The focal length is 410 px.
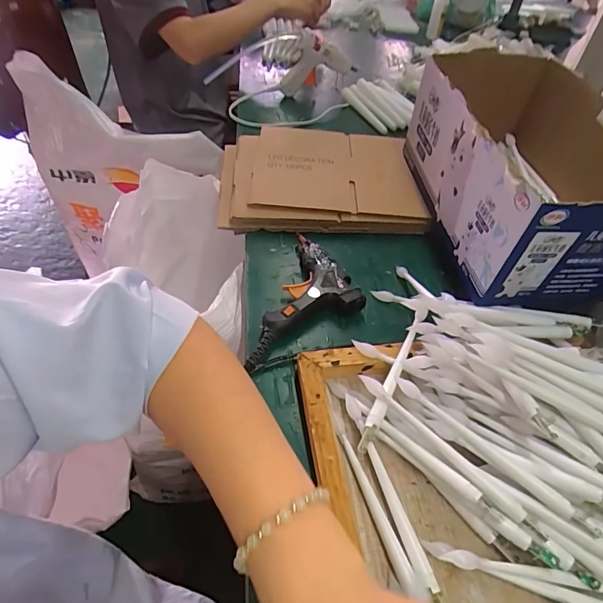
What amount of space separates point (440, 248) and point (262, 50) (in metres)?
0.670

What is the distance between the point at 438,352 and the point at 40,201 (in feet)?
6.619

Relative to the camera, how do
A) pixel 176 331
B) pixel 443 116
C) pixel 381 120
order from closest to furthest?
pixel 176 331
pixel 443 116
pixel 381 120

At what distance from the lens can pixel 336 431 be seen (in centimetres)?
33.0

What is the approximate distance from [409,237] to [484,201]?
124 mm

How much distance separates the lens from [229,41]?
2.975 feet

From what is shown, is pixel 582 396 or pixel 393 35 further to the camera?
pixel 393 35

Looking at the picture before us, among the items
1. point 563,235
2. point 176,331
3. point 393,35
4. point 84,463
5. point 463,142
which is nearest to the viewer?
point 176,331

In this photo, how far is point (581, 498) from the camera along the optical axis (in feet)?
0.910

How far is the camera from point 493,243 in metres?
0.387

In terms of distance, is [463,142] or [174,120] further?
[174,120]

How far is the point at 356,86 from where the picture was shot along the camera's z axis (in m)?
0.809

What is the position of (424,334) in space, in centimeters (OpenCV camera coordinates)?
(11.1, 3.0, 37.4)

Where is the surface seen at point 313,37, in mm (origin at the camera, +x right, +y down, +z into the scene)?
(21, -478, 749)

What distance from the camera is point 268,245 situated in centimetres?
49.7

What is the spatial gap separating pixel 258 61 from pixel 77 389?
0.873 meters

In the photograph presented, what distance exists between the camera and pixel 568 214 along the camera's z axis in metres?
0.336

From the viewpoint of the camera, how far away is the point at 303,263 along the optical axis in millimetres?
470

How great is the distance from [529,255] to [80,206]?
911 millimetres

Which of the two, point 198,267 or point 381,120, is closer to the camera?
point 198,267

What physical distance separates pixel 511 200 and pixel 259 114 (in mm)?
563

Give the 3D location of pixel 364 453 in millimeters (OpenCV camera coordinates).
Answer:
(48, 116, 315)

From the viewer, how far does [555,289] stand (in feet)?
1.368
